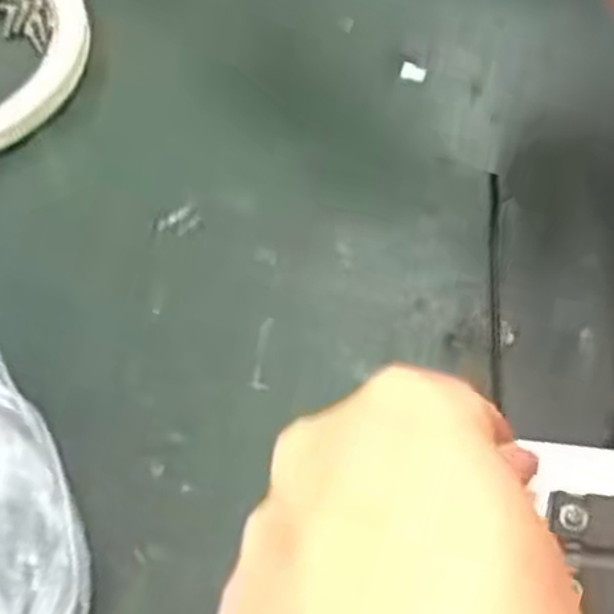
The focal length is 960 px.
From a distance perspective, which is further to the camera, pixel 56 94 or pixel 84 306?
pixel 56 94

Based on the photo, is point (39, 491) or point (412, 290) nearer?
point (39, 491)

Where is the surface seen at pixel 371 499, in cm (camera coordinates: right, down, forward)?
(1.2, 3.6, 17.9)

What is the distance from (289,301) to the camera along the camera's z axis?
12.07 inches

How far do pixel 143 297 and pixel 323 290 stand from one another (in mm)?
56

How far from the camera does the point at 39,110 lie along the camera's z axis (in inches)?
13.68

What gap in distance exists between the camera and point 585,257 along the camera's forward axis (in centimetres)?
30.0

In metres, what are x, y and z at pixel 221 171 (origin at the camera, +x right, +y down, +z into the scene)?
(-0.028, -0.045, 0.336)

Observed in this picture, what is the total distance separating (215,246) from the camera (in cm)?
32.0

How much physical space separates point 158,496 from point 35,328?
6.5cm

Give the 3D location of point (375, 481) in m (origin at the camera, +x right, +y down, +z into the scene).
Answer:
(0.013, 0.033, 0.180)

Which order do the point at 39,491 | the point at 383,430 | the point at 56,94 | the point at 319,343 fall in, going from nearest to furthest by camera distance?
1. the point at 383,430
2. the point at 39,491
3. the point at 319,343
4. the point at 56,94

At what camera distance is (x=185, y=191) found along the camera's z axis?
0.33m

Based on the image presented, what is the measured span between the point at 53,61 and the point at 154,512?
0.17m

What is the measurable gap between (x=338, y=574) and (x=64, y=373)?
0.483 ft

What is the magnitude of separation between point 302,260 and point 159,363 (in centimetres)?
5.6

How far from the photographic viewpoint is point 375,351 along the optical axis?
0.29m

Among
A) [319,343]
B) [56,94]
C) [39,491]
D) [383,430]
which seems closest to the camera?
[383,430]

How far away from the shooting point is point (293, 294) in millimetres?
308

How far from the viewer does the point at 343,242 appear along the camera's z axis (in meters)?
0.31

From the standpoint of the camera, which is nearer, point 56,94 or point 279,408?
point 279,408

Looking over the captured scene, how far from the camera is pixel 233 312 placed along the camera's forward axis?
307 millimetres

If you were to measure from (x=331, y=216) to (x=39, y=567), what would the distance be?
0.463ft
